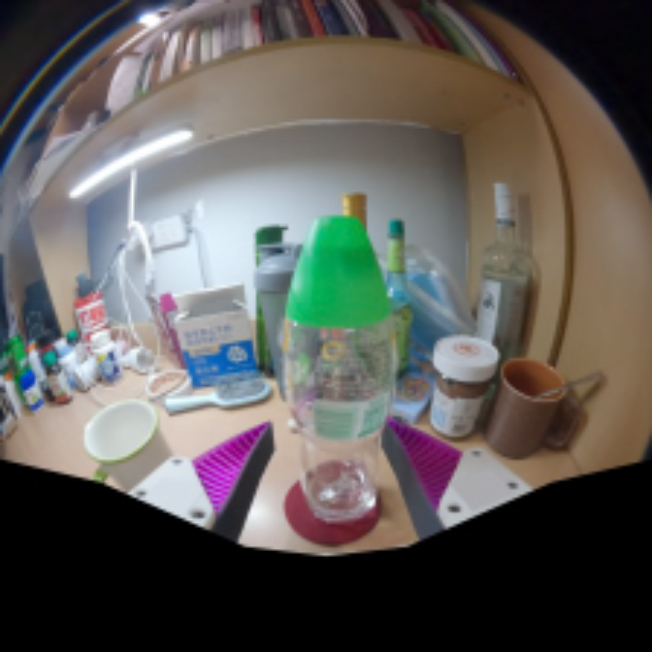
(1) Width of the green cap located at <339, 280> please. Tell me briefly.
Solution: roughly 4.0 cm
